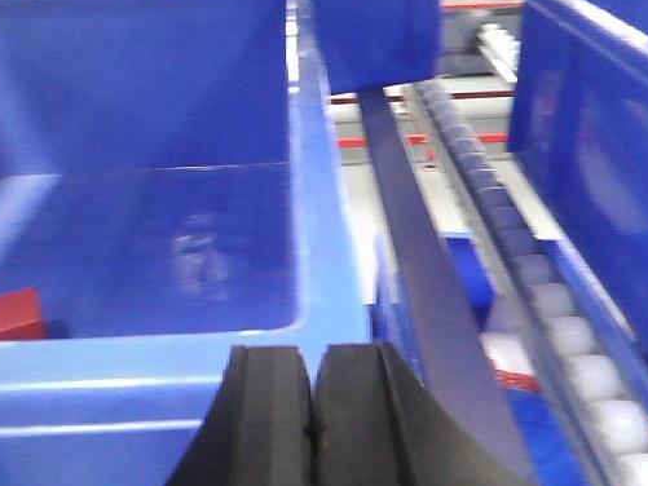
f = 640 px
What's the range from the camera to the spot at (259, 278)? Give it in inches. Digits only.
18.3
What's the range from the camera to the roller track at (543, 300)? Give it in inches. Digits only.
17.4
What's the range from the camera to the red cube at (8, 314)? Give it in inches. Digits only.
15.2
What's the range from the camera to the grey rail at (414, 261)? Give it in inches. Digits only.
18.3
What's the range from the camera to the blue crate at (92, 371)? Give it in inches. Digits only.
5.9
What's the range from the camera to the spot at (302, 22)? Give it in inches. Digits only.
16.5
